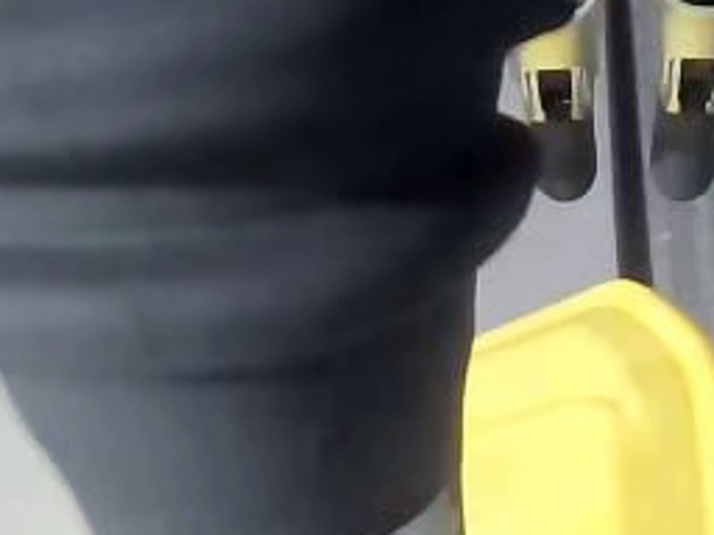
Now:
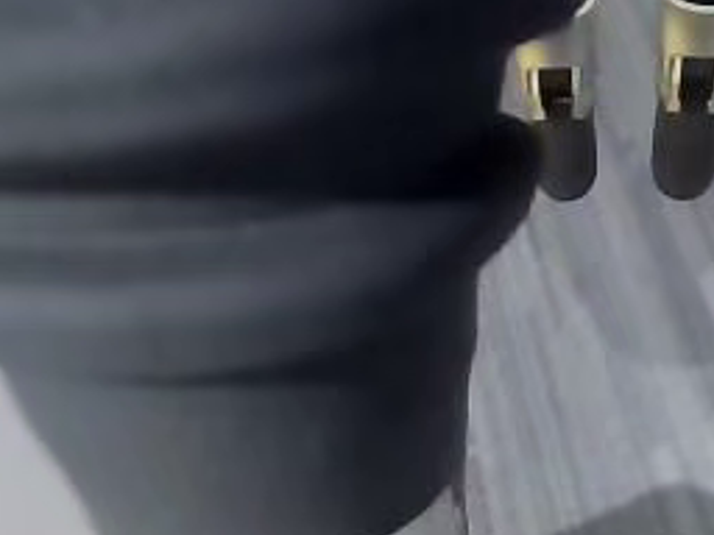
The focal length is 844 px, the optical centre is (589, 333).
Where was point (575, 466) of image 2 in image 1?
out of view
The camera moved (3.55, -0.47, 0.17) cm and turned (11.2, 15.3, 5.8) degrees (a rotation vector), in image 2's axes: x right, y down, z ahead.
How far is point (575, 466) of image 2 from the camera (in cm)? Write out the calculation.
In image 1: out of view, so can't triangulate
Estimated depth ≈ 78.3 cm
